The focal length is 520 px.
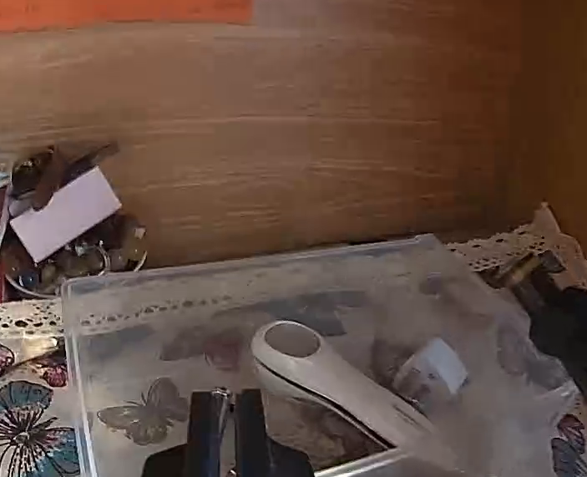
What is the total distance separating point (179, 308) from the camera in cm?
37.2

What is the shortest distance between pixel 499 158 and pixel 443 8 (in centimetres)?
19.1

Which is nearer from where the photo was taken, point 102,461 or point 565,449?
point 102,461

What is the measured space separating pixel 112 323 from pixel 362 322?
186 mm

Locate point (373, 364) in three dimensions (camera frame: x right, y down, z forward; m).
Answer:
(0.057, 0.087, 0.350)

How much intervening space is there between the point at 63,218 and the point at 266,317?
16.4 centimetres

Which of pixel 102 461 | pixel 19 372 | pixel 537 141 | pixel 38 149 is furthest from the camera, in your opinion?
pixel 537 141

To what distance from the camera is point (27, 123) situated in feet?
1.123

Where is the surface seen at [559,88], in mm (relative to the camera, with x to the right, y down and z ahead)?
(278, -156, 465)

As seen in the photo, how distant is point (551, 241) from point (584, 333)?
368mm

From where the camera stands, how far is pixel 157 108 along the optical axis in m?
0.381

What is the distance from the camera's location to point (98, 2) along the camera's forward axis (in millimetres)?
323

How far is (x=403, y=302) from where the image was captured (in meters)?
0.420

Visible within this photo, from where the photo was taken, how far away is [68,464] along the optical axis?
0.237 metres

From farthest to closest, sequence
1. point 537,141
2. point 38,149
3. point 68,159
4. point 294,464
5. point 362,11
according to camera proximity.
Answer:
point 537,141 > point 362,11 > point 38,149 > point 68,159 > point 294,464

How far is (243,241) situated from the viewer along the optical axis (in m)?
0.471

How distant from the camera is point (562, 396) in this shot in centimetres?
34.0

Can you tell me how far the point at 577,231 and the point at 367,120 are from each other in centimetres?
24.0

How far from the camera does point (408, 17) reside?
42.8 centimetres

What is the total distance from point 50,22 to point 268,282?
10.30 inches

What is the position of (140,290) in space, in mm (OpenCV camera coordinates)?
(-105, 35, 343)

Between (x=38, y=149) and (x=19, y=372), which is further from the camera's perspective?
(x=38, y=149)

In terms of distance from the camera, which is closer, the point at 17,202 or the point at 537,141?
the point at 17,202
